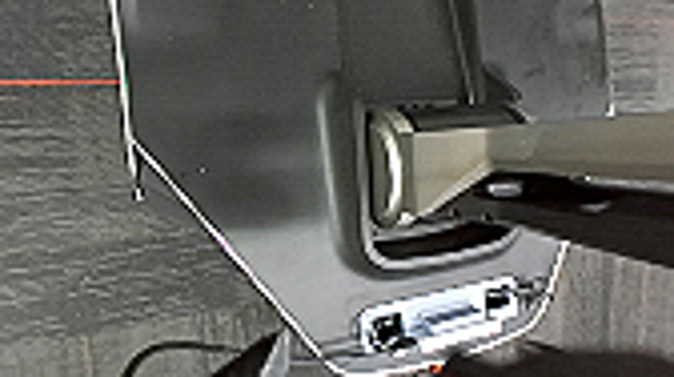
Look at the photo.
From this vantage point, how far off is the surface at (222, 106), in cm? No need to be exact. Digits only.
37
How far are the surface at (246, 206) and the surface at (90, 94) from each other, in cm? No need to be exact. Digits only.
40
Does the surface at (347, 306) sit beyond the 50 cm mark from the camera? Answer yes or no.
No
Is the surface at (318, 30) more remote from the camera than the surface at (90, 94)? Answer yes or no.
No
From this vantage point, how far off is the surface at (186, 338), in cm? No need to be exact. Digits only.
68
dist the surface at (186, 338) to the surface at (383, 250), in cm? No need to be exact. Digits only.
47
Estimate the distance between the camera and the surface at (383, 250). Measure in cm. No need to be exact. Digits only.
42
